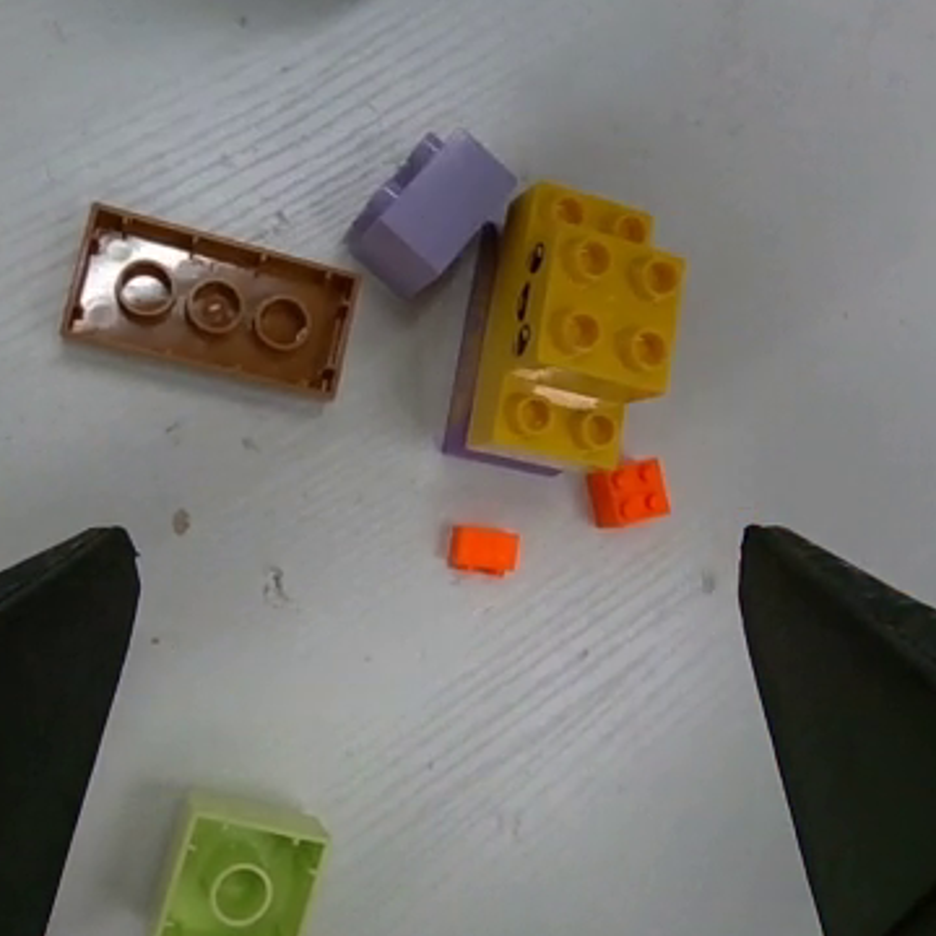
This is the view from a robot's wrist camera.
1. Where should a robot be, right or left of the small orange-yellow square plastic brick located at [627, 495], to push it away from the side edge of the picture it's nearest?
Right
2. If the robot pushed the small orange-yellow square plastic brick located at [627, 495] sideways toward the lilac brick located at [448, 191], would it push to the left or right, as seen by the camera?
Left
